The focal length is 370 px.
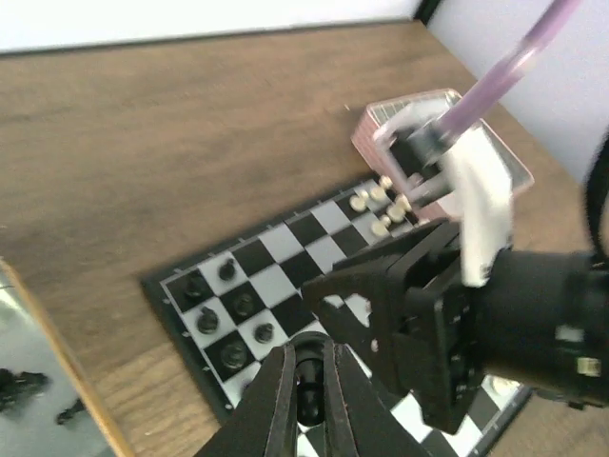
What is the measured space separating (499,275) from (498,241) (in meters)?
0.018

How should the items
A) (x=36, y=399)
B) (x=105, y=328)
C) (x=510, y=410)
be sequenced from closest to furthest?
(x=36, y=399), (x=105, y=328), (x=510, y=410)

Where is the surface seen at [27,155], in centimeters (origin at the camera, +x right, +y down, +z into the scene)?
(-26.6, -7.2, 34.8)

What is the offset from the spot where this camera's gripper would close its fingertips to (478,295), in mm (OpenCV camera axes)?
(69, -8, 57)

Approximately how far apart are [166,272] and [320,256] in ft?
0.460

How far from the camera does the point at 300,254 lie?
356 millimetres

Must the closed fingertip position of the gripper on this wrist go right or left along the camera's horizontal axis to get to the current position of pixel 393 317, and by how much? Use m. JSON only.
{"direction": "right", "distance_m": 0.036}

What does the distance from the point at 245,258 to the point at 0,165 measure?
24.0 cm

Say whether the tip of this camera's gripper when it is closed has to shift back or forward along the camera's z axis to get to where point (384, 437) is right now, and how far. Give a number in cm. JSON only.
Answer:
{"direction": "back", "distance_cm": 4.1}

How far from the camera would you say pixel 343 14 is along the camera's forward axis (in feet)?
2.152

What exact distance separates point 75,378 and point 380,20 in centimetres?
74.9

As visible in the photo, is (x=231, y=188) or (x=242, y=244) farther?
(x=231, y=188)

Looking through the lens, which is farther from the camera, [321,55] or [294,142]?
[321,55]

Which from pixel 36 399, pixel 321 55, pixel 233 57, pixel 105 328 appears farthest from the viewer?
pixel 321 55

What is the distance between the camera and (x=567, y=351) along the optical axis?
13.0 centimetres

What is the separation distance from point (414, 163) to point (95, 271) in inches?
11.06

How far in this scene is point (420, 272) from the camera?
0.531 ft

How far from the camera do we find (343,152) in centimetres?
46.8

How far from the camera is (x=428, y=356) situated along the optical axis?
145 millimetres

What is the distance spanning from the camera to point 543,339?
134mm

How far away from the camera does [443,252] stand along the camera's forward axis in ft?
0.541

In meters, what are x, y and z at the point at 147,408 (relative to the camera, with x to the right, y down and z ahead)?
(-0.118, 0.130, 0.272)

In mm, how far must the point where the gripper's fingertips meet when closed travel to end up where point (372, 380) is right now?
237

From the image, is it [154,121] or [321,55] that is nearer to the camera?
[154,121]

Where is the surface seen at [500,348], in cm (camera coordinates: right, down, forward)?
(7.6, 4.6, 14.6)

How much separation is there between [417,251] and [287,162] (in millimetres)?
291

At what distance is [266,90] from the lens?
0.489 metres
